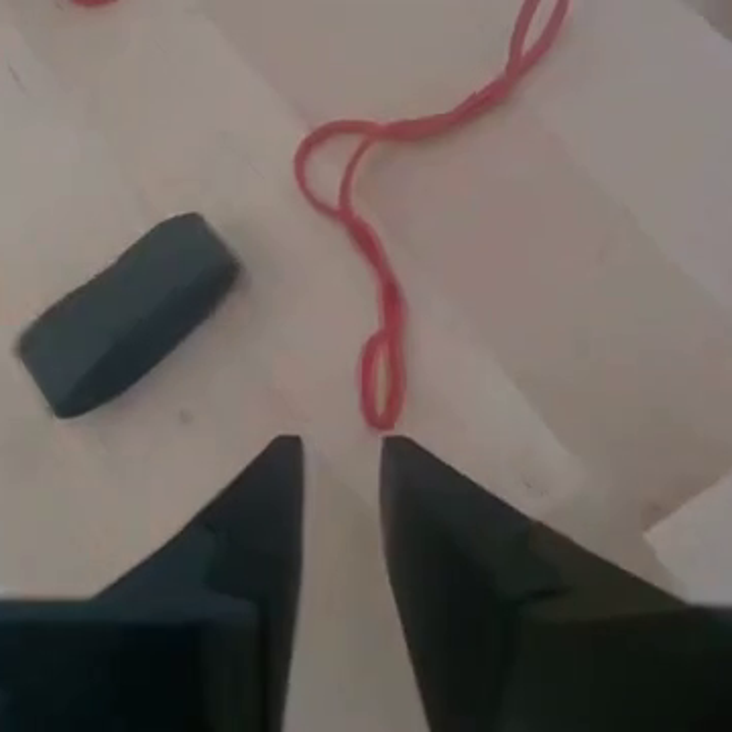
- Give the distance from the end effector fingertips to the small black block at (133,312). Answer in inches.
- Approximately 3.1 inches.
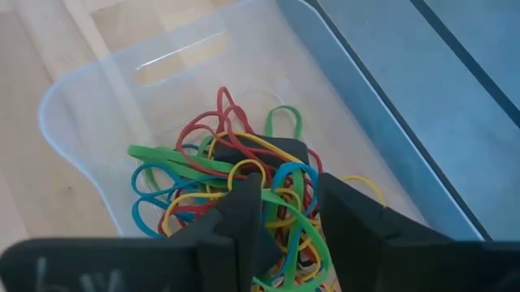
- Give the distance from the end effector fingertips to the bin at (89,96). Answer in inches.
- Approximately 6.7 inches.
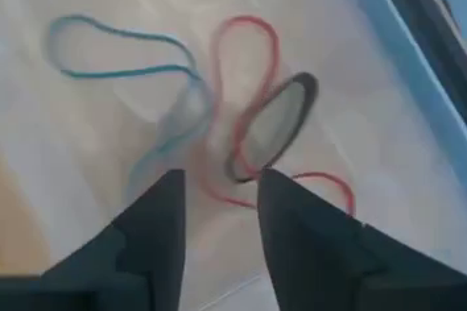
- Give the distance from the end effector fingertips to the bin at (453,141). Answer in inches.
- Approximately 6.6 inches.
